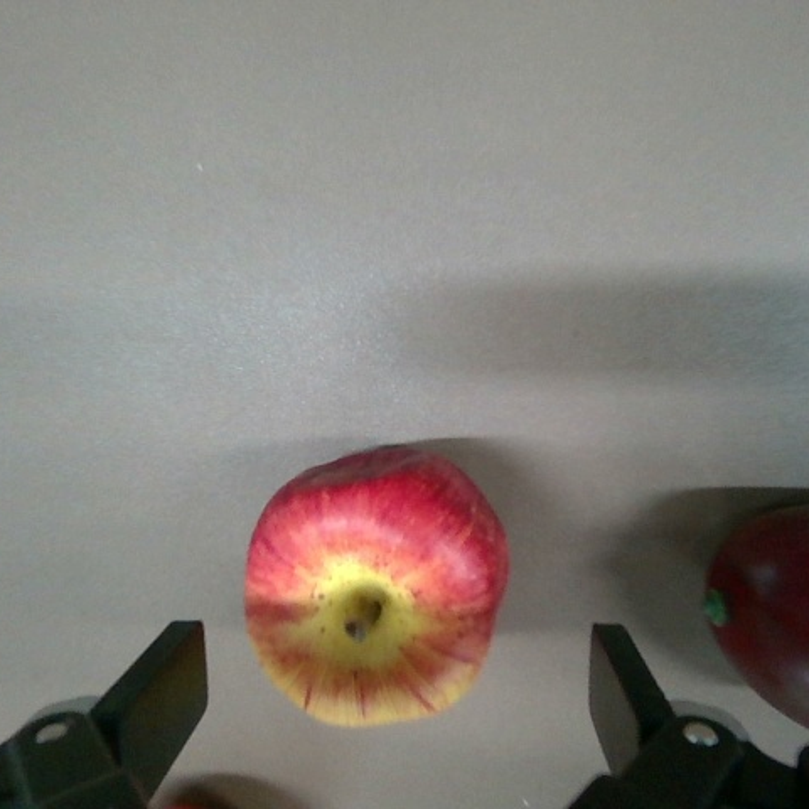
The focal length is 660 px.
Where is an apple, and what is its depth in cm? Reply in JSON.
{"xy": [373, 582], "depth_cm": 15.4}
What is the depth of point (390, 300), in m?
0.20
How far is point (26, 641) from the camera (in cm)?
23.4
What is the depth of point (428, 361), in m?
0.21
